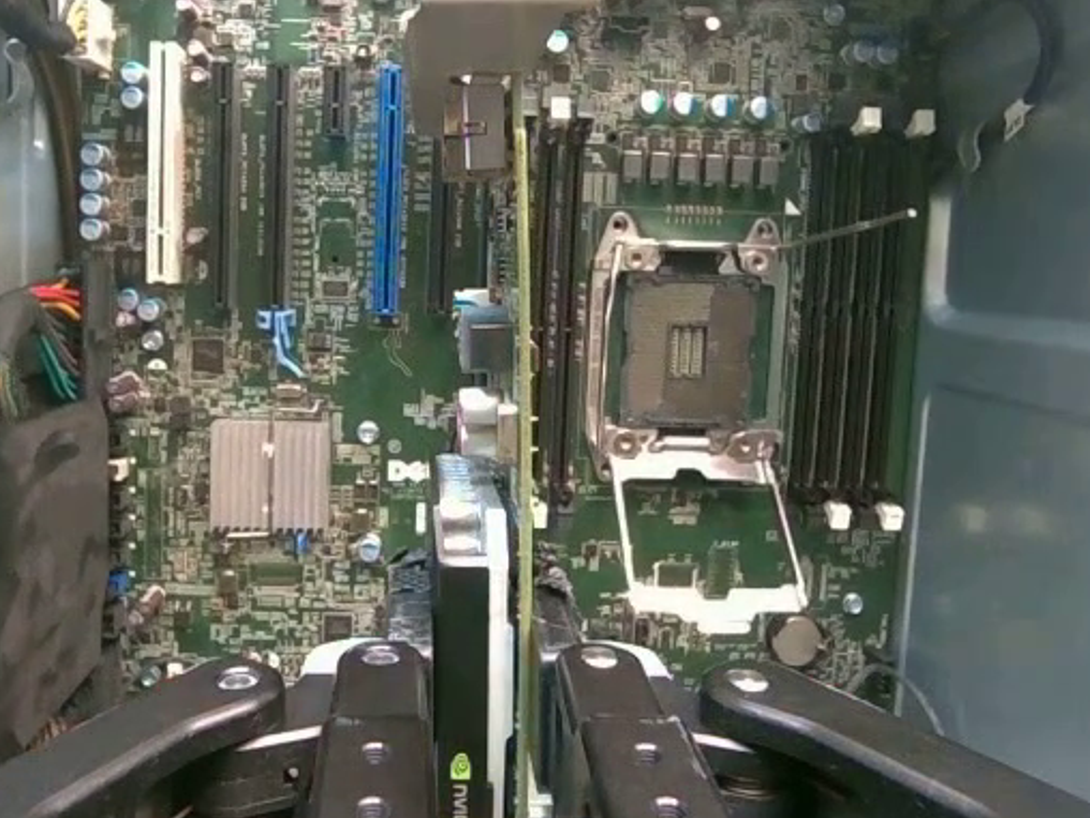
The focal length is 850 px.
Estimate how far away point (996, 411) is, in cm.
28.5
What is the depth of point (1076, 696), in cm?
24.4
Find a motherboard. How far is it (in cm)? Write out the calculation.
Position in the image: (314, 299)
Endpoints: (119, 300), (917, 298)
Apparent size = √((917 − 119)² + (300 − 298)²) = 798 px
True size ≈ 30.5 cm
Distance = focal length × true size / apparent size = 850 × 30.5 / 798 = 32.5 cm
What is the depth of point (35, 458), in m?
0.24
